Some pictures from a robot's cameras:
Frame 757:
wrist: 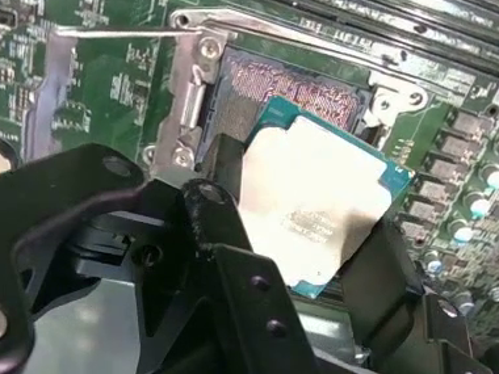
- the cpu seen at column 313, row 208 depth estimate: 0.146 m
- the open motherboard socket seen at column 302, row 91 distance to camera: 0.205 m
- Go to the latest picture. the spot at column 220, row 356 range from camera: 0.076 m
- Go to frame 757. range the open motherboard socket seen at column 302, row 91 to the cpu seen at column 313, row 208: 0.073 m
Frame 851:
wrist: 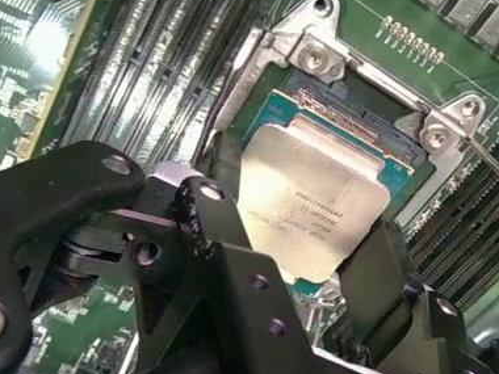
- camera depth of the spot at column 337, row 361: 0.087 m
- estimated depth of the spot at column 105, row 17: 0.142 m
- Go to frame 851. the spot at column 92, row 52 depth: 0.148 m
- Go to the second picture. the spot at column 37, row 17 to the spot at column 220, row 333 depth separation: 0.079 m
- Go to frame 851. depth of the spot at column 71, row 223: 0.091 m
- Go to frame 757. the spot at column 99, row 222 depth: 0.101 m
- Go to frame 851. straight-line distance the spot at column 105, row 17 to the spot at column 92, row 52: 0.011 m
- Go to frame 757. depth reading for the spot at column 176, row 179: 0.125 m
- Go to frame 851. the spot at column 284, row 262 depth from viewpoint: 0.154 m
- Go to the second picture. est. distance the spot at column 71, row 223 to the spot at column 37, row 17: 0.093 m
